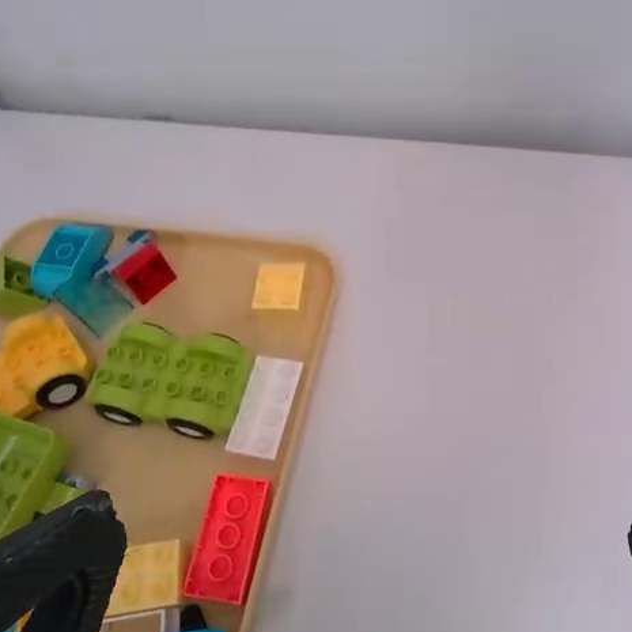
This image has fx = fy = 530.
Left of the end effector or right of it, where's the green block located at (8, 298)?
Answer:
left
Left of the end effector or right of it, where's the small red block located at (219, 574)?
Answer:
left
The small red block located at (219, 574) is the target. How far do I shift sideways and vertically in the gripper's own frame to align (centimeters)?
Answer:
8.2 centimeters to the left, then 16.8 centimeters down
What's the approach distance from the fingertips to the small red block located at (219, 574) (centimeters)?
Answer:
12.6 centimeters
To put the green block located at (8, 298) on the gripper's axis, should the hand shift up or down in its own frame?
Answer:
down
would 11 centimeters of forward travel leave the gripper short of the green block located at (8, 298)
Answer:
yes
